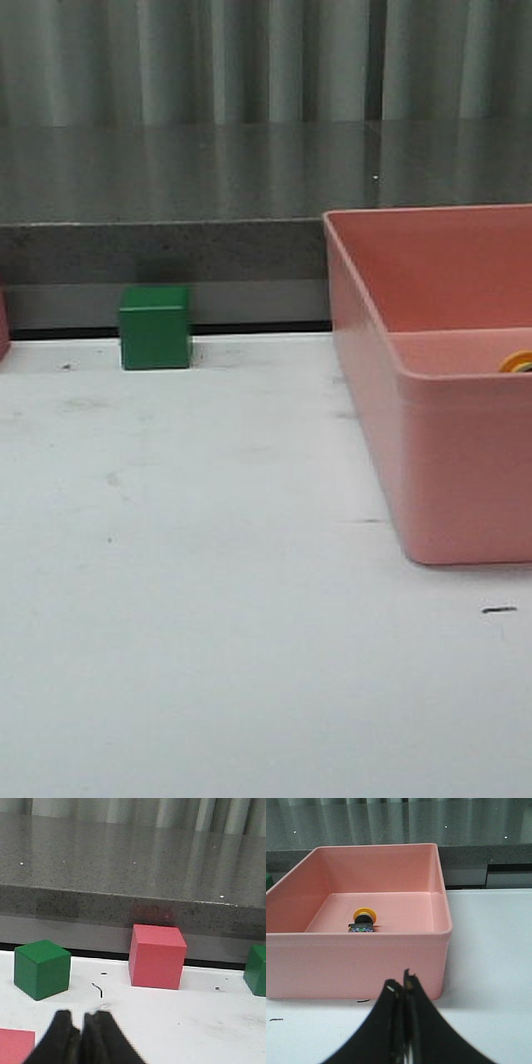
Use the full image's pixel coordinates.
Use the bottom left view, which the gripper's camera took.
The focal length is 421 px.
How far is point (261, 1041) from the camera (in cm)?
44.8
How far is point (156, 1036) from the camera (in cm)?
43.9
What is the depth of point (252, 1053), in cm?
42.7
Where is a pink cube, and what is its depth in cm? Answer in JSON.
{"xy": [157, 956], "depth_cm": 51.0}
